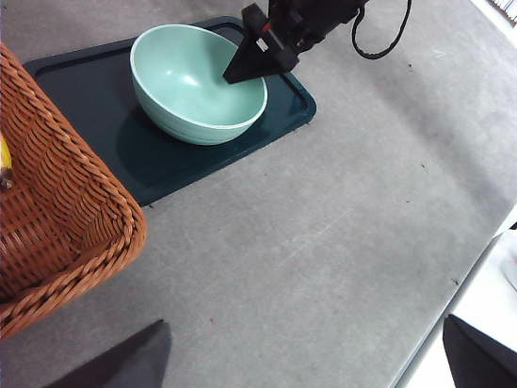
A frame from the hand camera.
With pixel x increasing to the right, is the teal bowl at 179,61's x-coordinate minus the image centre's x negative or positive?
Negative
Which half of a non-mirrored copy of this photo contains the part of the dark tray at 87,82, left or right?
Left
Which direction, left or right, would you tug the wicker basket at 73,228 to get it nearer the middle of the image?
Right
